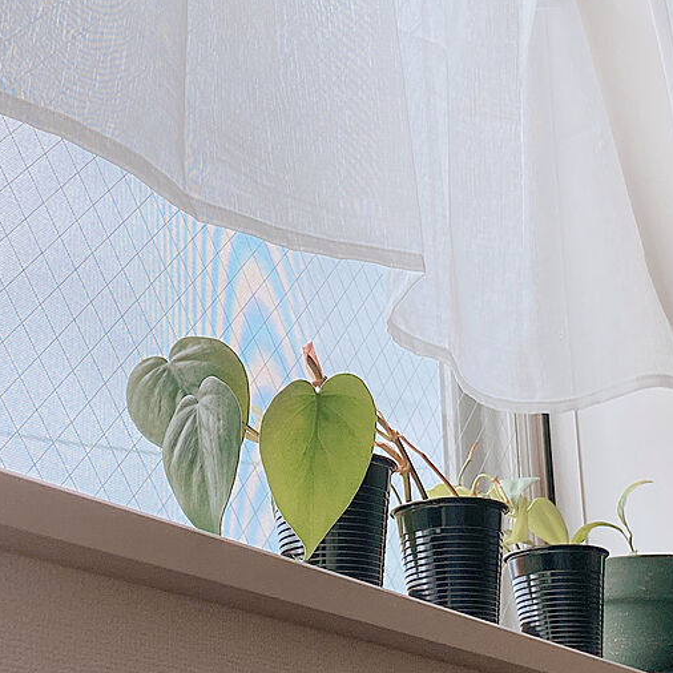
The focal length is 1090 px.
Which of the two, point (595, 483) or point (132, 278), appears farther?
point (595, 483)

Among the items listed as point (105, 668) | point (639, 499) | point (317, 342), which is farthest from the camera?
point (639, 499)

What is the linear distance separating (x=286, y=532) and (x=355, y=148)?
0.34m

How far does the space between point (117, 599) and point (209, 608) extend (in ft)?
0.26

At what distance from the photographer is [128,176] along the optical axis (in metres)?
1.02

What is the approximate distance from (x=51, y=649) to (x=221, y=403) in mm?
218

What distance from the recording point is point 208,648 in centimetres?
71

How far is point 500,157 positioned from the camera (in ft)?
4.03

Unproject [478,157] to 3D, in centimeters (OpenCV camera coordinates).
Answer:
(16, -20, 120)

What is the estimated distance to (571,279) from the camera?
1344 millimetres

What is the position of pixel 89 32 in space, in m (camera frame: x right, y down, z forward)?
(-0.17, -0.21, 0.77)

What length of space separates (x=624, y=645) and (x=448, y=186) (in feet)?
1.87

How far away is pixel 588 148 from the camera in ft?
4.62

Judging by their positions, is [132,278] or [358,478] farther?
[132,278]

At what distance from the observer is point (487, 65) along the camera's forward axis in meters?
1.23

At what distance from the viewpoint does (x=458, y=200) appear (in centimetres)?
117

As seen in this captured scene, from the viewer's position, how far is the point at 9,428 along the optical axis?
0.87m

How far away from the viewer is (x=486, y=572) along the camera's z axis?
3.43 feet

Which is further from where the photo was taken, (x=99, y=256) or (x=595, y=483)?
(x=595, y=483)

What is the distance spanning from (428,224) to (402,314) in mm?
116

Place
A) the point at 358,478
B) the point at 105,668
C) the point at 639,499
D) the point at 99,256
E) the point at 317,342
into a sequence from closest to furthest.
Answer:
1. the point at 105,668
2. the point at 358,478
3. the point at 99,256
4. the point at 317,342
5. the point at 639,499

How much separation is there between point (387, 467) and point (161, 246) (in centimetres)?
30

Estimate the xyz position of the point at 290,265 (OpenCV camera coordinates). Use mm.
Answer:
(-50, -77, 1186)
